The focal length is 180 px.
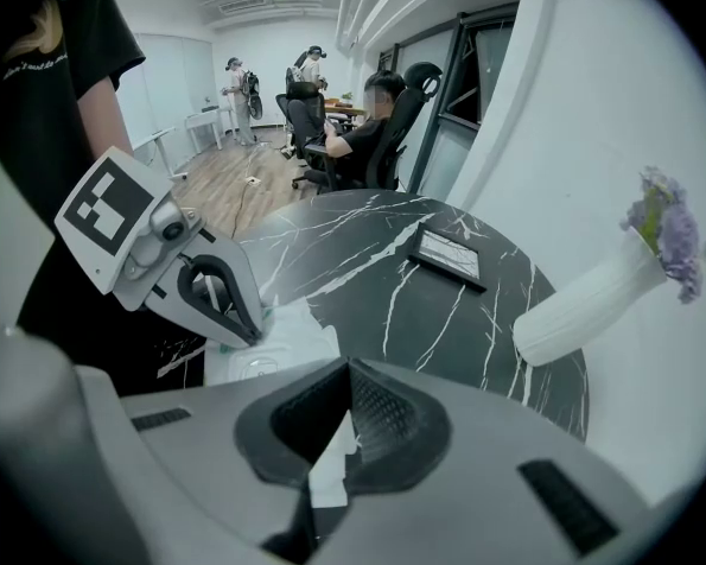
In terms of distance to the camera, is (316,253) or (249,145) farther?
(249,145)

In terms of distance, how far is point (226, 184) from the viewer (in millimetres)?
1672

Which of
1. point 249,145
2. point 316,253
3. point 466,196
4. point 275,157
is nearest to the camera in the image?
point 316,253

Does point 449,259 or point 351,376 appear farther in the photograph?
point 449,259

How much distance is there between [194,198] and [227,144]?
2283 mm

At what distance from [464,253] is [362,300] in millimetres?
238

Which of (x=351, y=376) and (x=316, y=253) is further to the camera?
(x=316, y=253)

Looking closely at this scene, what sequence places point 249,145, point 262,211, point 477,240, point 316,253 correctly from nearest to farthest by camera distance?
point 316,253
point 477,240
point 262,211
point 249,145

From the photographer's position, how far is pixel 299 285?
25.0 centimetres

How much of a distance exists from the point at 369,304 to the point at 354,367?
0.15m

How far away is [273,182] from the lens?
1.73m

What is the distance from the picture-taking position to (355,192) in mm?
412

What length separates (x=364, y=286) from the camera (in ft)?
0.86

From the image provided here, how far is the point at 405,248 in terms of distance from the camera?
0.32m

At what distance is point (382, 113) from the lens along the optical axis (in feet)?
2.33

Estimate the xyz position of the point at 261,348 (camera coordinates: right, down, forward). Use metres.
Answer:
(-0.085, 0.062, 0.152)

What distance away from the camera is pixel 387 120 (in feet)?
2.24

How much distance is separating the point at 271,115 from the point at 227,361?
468.4cm

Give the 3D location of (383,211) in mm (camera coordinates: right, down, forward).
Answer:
(69, -158, 378)

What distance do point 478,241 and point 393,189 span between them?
0.83 m

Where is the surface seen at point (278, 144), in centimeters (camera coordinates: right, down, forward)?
(-133.7, -243.9, 251.7)

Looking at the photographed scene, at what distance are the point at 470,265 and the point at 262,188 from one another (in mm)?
2048

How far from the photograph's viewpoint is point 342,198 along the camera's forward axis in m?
0.39
